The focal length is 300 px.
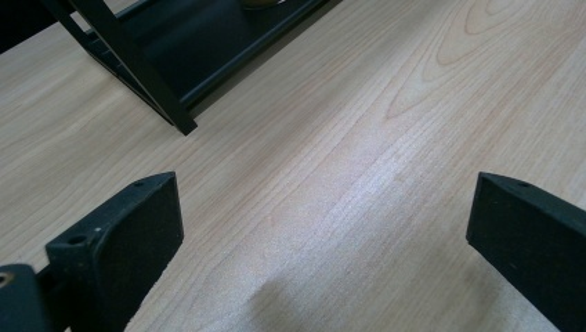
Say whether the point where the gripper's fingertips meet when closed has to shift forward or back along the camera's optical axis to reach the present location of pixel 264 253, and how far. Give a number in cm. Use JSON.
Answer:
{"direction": "back", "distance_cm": 2.2}

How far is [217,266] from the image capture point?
9.3 centimetres

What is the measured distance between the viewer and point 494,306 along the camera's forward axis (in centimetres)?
6.8

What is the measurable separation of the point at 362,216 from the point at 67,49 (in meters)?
0.300

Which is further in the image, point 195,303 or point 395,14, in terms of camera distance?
point 395,14

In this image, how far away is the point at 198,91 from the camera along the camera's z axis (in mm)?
136

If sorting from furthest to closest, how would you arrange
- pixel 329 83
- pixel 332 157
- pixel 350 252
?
1. pixel 329 83
2. pixel 332 157
3. pixel 350 252

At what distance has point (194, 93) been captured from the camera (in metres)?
0.135

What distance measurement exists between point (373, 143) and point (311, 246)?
0.144ft

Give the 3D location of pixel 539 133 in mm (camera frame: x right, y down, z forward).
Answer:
(77, -10, 93)

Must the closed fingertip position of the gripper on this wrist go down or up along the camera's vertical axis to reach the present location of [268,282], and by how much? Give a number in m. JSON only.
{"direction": "down", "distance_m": 0.026}

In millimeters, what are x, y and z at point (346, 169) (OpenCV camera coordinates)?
(18, 1, 103)

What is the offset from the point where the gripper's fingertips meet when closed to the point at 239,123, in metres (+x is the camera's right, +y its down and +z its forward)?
(-0.033, -0.027, 0.022)

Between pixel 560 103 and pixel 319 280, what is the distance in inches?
3.80

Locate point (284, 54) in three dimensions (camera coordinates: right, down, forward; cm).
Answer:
(-0.5, -6.0, 16.2)

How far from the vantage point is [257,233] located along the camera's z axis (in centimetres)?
9.7

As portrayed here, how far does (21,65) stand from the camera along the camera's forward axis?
0.265 meters

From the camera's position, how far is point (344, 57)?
0.146m

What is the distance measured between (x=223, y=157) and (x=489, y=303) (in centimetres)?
10.0

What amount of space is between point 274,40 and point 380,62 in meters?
0.065

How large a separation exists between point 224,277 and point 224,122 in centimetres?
7.3

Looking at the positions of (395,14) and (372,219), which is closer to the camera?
(372,219)

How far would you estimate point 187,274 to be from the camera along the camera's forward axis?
9.4cm

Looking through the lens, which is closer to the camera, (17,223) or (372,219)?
(372,219)

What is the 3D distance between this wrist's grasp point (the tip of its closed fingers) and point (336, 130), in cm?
2.3

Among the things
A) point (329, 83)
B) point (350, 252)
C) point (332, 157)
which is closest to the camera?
point (350, 252)

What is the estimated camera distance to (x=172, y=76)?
6.03 inches
